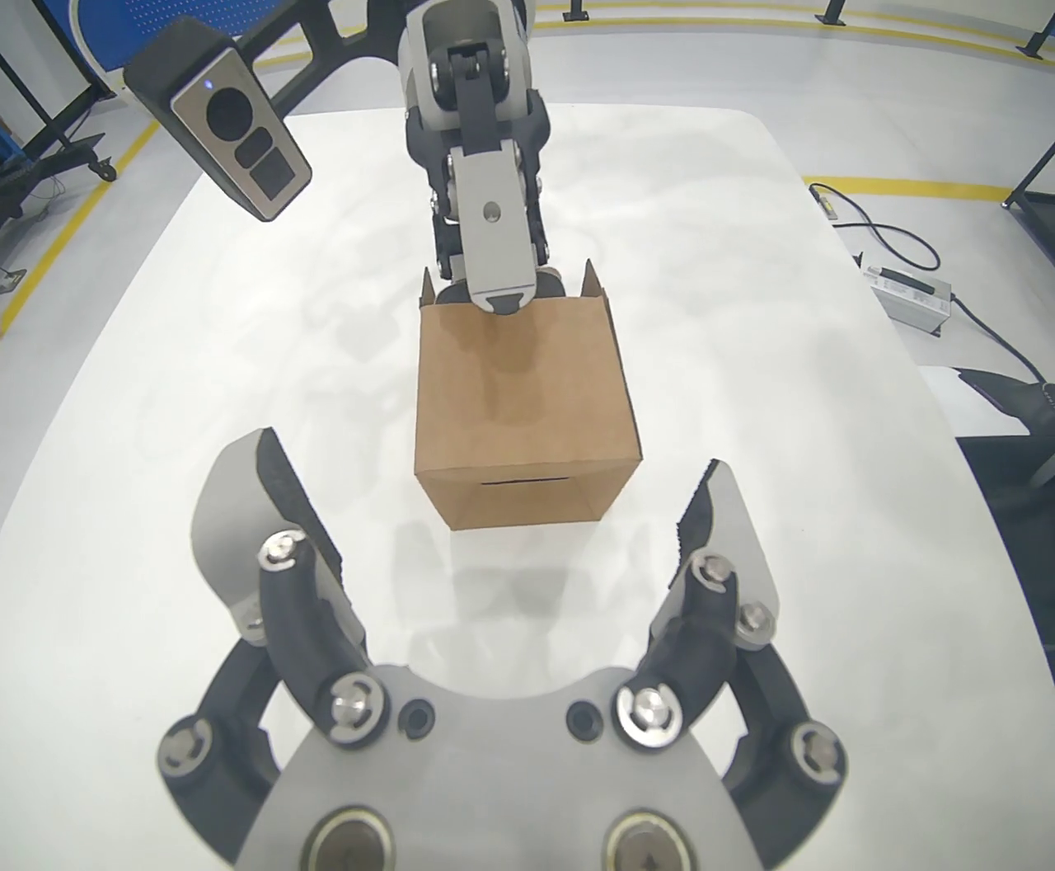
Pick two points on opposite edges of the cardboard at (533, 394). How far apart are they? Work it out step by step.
Actual size ≈ 8.0 cm
Endpoints: (418, 401), (626, 390)
Apparent size = √((626 − 418)² + (401 − 390)²) = 208 px
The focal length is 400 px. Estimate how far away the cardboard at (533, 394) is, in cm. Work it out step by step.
Distance = focal length × actual size / apparent size = 400 × 8.0 / 208 = 15.4 cm
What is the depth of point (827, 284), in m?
0.291
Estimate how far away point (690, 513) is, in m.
0.105
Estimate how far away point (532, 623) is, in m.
0.187
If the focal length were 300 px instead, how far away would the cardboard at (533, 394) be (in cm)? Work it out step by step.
Distance = focal length × actual size / apparent size = 300 × 8.0 / 208 = 11.5 cm
